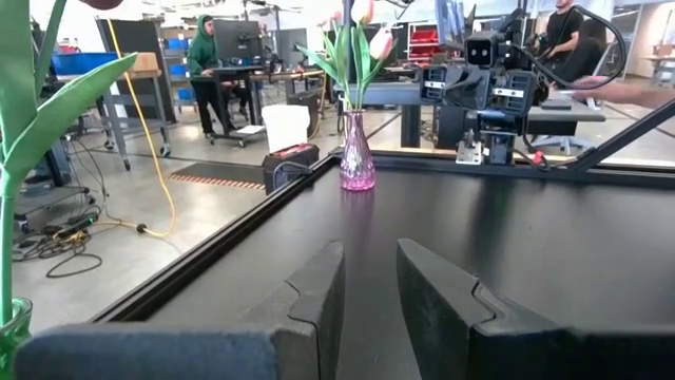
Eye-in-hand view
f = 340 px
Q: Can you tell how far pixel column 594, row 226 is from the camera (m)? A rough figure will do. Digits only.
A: 0.5
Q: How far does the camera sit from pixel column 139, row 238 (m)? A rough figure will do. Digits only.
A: 2.2
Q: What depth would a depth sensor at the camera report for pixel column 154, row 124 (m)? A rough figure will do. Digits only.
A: 3.8
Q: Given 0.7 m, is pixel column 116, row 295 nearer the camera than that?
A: no
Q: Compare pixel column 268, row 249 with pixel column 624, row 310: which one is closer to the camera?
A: pixel column 624, row 310
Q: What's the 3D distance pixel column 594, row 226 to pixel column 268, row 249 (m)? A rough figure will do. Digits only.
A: 0.5
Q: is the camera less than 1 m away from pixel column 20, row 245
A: no
